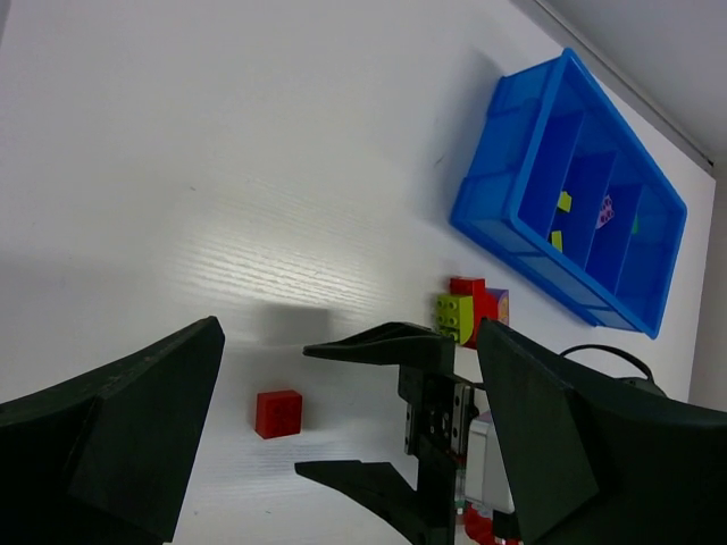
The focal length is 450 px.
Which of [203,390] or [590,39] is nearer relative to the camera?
[203,390]

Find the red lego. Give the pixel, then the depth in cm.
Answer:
(278, 412), 34.6 cm

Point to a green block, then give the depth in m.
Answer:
(466, 308), 0.446 m

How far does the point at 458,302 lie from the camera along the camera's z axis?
44.1 centimetres

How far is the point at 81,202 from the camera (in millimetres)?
282

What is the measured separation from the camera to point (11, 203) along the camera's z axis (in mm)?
263

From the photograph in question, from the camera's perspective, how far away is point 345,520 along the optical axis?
0.413m

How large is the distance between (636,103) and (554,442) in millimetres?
780

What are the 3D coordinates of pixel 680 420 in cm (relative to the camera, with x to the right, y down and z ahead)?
(4.3, 2.0, 6.0)

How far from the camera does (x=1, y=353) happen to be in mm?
264

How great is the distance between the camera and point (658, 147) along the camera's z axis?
2.424 feet

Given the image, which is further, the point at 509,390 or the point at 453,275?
the point at 453,275

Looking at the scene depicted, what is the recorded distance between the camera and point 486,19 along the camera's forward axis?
488mm

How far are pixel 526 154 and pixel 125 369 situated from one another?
0.392 metres

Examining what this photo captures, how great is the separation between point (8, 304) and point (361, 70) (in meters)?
0.320

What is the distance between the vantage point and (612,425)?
0.068 m

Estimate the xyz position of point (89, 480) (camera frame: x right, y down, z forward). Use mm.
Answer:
(-50, 37, 79)

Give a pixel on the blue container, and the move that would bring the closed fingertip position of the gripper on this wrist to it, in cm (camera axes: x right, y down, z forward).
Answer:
(489, 209), offset (12.2, -7.9, 27.4)

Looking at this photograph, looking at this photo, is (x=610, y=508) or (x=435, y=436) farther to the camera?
(x=435, y=436)

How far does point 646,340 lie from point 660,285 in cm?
20.0
